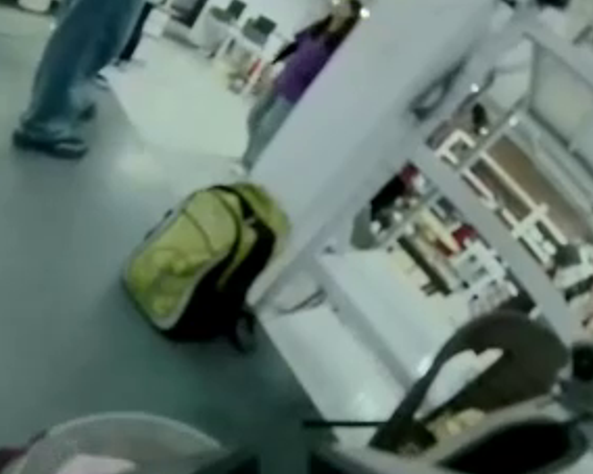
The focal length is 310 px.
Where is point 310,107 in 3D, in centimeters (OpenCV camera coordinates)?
(3.7, -33.9, 81.1)

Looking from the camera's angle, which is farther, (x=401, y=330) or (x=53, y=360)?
(x=401, y=330)

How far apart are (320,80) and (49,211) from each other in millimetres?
865

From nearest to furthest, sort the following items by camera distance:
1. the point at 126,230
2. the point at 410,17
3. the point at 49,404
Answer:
the point at 49,404
the point at 410,17
the point at 126,230

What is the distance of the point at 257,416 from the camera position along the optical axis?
73.4cm

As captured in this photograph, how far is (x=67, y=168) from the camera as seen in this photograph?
3.292ft

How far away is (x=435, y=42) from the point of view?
62.6cm

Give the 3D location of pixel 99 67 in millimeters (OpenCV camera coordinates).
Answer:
(-649, -597, 918)

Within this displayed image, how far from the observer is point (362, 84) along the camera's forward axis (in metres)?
0.728

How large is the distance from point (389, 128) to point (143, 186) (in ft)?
3.127

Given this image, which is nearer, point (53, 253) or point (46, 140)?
point (53, 253)

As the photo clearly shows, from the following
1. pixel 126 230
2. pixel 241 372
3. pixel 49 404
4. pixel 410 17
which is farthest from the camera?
pixel 126 230

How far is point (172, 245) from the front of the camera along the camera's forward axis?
729 millimetres

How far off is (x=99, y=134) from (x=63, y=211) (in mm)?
622

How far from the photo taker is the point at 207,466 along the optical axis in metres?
0.079

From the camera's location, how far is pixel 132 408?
563 mm

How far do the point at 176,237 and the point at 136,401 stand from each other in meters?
0.397

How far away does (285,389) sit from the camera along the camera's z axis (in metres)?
0.860

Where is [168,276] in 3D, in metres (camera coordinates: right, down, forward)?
(-0.308, 0.090, 0.714)

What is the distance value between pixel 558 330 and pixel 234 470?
2.508 ft

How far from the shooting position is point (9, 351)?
477 millimetres

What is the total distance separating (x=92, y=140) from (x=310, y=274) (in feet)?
3.654

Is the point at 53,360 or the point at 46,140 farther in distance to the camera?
the point at 46,140
